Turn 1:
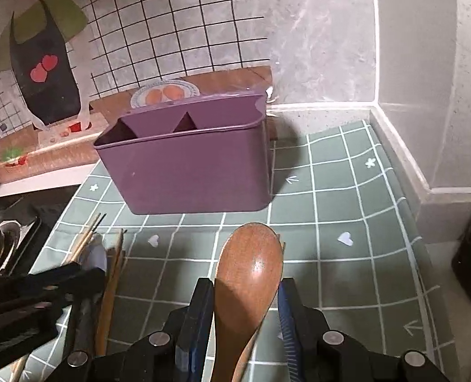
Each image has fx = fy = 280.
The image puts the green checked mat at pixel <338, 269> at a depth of 0.22 m.
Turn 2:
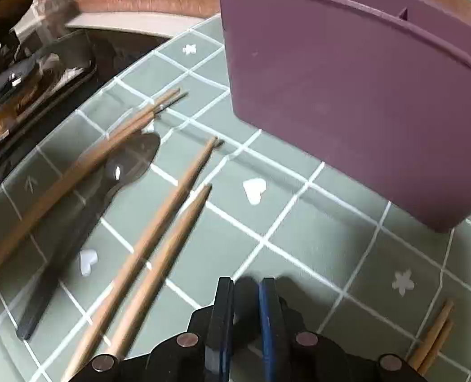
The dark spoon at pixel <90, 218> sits 0.16 m from the camera.
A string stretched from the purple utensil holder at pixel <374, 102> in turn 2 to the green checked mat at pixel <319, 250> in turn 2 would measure 0.08 m.
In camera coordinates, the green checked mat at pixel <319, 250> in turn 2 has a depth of 0.14 m.
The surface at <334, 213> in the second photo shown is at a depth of 0.15 m.
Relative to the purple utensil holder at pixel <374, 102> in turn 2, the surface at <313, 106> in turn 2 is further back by 0.03 m.
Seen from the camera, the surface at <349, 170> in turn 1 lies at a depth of 0.31 m.
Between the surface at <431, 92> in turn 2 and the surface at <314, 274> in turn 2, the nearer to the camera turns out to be the surface at <431, 92> in turn 2.
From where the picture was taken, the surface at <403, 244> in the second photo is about 0.13 m away.
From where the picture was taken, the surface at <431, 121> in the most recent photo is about 0.10 m away.
